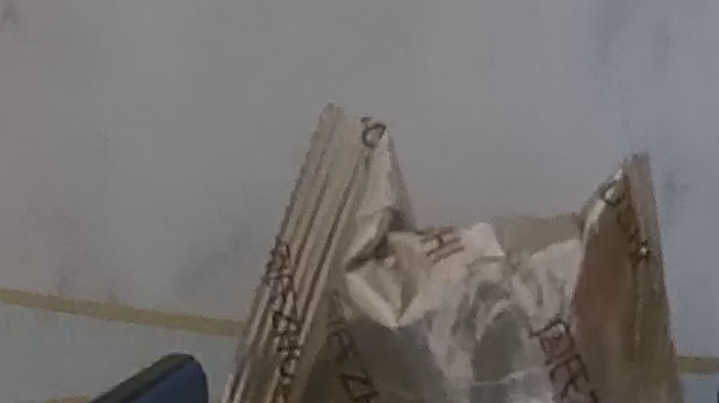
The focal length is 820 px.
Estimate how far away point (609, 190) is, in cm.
13.9
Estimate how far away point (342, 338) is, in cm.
13.4
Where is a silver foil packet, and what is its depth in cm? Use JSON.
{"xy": [440, 398], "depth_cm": 13.1}
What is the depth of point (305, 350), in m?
0.14
